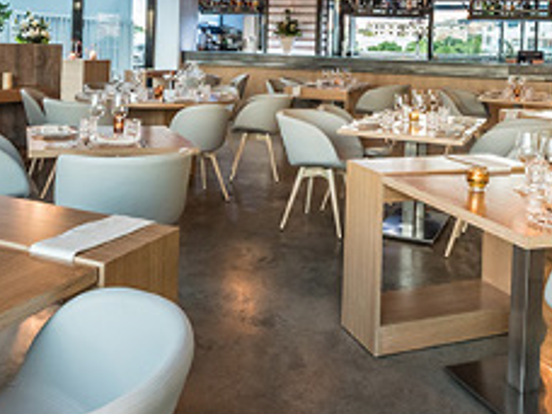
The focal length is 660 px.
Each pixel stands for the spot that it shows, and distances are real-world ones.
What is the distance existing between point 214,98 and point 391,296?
408 centimetres

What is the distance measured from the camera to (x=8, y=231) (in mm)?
2049

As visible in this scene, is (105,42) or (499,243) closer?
(499,243)

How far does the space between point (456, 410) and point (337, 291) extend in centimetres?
134

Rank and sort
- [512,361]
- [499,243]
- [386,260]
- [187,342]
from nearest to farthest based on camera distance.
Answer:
[187,342], [512,361], [499,243], [386,260]

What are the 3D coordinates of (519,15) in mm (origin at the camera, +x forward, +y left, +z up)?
(13186, -4918, 3916)

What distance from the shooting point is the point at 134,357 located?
1371 millimetres

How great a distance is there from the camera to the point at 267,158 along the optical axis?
8.72m

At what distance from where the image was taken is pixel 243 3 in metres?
13.3

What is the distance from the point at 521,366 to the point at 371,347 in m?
0.69

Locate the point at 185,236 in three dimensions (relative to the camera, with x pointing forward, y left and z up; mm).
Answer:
(5177, 712, -198)

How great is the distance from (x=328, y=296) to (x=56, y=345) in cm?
263

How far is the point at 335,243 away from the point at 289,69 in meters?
6.35

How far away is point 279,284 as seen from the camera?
4.25 m

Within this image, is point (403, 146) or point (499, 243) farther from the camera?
point (403, 146)

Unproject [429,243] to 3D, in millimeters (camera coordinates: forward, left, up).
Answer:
(5131, -1144, -240)

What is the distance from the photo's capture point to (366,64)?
33.7 feet

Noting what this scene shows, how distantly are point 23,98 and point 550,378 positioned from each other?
549 centimetres

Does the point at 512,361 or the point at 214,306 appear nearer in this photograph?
the point at 512,361

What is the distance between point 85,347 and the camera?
1.53 metres

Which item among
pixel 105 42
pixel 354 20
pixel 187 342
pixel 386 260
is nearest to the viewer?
pixel 187 342

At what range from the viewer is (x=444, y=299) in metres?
3.72

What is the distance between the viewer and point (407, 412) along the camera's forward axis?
2.88m
